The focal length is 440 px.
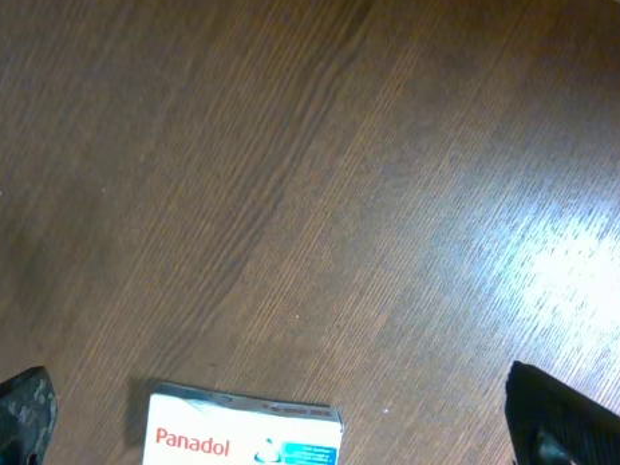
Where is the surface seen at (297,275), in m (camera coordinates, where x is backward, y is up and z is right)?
(-0.291, -0.029, -0.009)

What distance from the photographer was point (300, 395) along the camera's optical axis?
0.970 feet

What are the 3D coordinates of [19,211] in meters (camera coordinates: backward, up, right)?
(-0.276, 0.015, -0.198)

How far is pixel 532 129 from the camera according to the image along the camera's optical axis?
0.295 metres

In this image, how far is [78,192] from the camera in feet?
0.913

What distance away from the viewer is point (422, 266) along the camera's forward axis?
11.64 inches

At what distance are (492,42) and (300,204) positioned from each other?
6.30 inches

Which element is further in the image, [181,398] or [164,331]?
[164,331]

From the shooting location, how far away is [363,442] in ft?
0.984

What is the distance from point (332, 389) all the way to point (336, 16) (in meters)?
0.245

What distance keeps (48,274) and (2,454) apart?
25.1 centimetres

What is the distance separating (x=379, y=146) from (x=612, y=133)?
0.149 metres

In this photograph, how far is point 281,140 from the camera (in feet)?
0.935

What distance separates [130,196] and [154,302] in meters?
0.073

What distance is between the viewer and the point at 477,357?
30.1 centimetres

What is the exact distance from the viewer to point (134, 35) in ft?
0.901

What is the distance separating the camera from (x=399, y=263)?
0.295 metres

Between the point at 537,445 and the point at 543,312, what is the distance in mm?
245

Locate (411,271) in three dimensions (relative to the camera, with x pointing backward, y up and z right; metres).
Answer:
(-0.295, -0.026, 0.066)

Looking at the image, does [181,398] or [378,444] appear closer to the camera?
[181,398]
